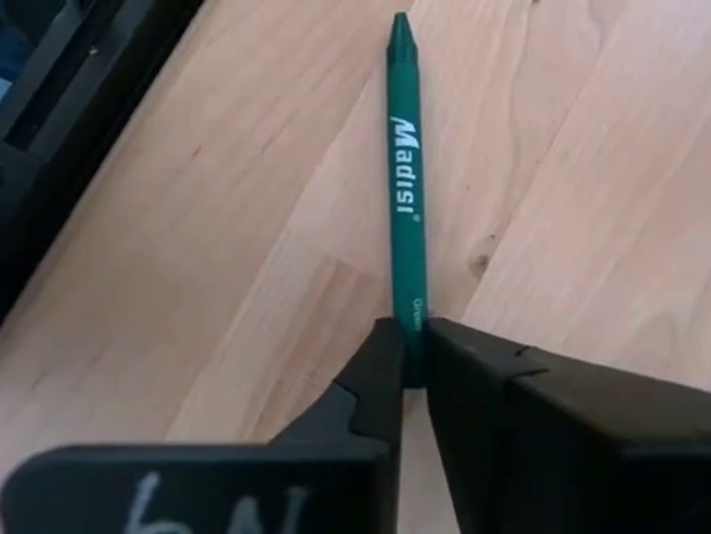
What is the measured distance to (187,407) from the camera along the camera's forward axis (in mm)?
102

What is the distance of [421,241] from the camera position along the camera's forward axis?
0.10 meters

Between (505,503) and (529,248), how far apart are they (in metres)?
0.06

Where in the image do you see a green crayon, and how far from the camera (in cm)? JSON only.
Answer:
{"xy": [405, 163], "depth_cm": 9.8}

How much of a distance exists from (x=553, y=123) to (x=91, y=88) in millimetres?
102

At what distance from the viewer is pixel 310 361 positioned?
0.10 meters

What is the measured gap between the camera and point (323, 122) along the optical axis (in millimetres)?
107

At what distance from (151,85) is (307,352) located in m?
0.07

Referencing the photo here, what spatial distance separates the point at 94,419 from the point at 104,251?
3.6 centimetres

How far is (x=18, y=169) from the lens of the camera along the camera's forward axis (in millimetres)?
106

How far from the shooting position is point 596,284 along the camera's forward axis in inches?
3.96

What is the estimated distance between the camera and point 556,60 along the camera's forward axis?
0.11 meters

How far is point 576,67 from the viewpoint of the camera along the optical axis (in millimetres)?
105

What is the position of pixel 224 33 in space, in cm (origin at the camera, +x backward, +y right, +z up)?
(-11.0, -3.0, 5.3)

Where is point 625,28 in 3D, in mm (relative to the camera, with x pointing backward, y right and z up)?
(-105, 61, 54)
